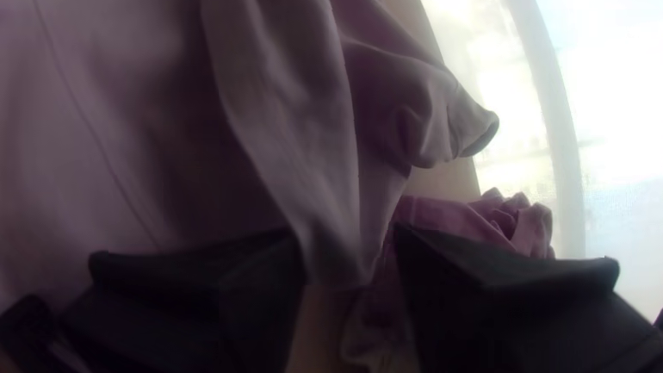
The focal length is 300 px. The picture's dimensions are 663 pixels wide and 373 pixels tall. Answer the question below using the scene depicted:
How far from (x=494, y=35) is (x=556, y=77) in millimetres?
146

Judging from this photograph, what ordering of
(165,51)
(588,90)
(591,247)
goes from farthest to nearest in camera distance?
(591,247) > (588,90) > (165,51)

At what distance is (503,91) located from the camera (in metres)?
0.476

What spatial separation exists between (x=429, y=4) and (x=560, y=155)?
388mm

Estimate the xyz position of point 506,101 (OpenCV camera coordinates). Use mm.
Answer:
(336, -158, 479)

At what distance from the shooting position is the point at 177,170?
99mm

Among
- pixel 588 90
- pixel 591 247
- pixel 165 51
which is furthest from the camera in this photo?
pixel 591 247

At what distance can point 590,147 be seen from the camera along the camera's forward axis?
40.8 cm

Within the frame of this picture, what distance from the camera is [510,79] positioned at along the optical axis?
460mm

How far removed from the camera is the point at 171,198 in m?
0.097

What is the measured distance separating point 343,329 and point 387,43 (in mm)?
160

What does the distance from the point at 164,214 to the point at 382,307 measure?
12.8 centimetres

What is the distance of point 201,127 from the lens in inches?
4.09

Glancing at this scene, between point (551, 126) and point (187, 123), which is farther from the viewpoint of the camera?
point (551, 126)

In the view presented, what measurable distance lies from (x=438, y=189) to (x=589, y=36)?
454 mm

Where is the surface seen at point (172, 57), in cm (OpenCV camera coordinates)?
(-6.4, -4.8, 9.6)

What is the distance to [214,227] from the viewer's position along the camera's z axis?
10.6 centimetres

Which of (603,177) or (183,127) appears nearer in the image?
(183,127)

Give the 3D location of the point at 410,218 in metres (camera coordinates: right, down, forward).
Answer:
(0.048, 0.020, 0.176)

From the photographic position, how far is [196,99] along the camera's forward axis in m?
0.102

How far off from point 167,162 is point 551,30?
0.606 metres

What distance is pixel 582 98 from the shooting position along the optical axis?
0.388 metres

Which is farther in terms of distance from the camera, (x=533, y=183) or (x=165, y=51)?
(x=533, y=183)
